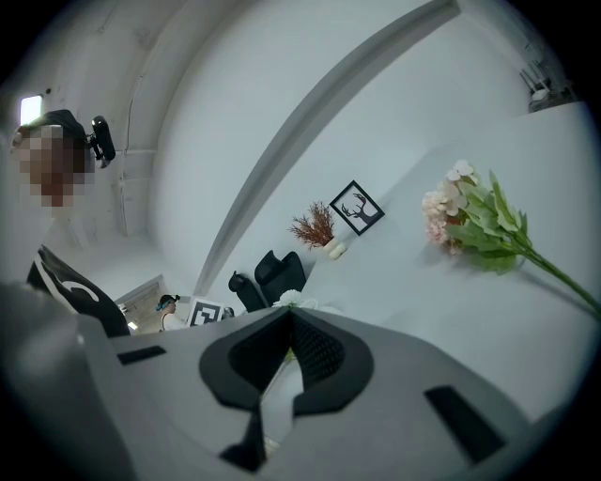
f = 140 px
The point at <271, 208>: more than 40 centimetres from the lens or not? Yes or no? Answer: Yes
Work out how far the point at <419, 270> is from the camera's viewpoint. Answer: ~20.4 centimetres
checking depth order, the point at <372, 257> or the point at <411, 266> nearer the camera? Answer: The point at <411, 266>
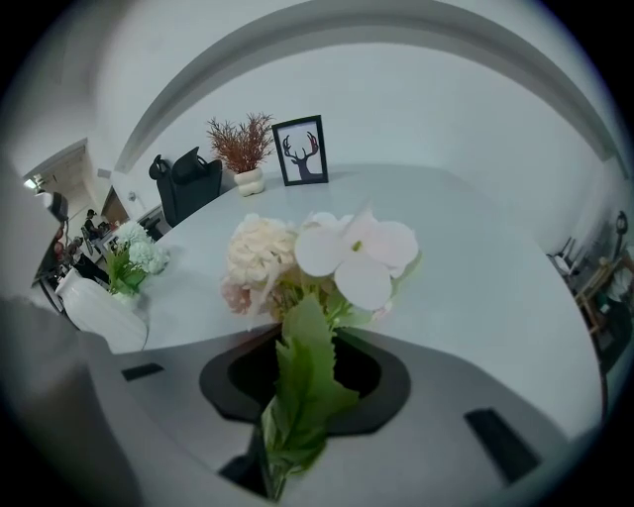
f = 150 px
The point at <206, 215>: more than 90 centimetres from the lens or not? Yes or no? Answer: No
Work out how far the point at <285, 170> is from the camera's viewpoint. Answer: ~45.5 centimetres
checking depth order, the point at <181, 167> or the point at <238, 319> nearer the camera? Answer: The point at <238, 319>
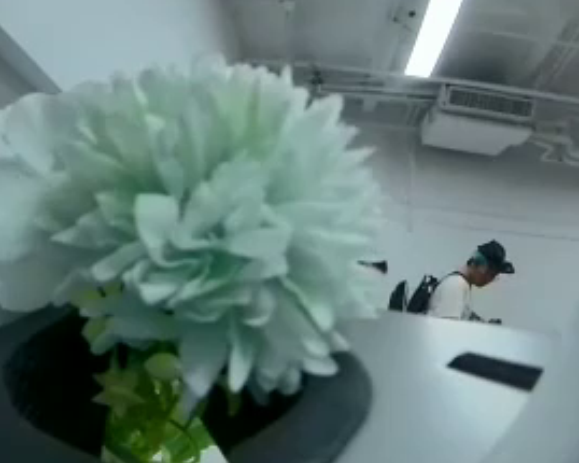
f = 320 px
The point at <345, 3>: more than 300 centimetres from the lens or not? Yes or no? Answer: No
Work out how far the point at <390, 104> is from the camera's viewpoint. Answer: ~343.8 centimetres
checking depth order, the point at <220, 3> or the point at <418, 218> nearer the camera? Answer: The point at <220, 3>
